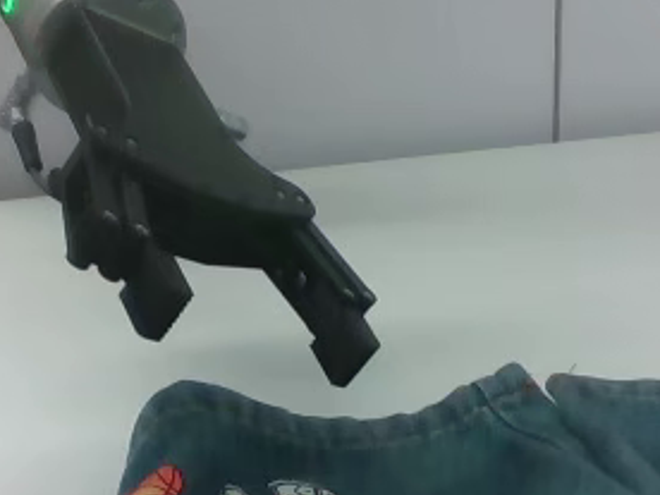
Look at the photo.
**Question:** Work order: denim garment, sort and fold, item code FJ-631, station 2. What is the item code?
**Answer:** FJ-631

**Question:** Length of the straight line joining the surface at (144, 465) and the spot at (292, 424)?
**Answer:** about 6.4 centimetres

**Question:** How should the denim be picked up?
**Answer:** Pinch its edge gently and lift slowly.

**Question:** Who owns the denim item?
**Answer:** I can't tell who owns it from the photo.

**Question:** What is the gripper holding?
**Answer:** Nothing; its jaws are open and empty.

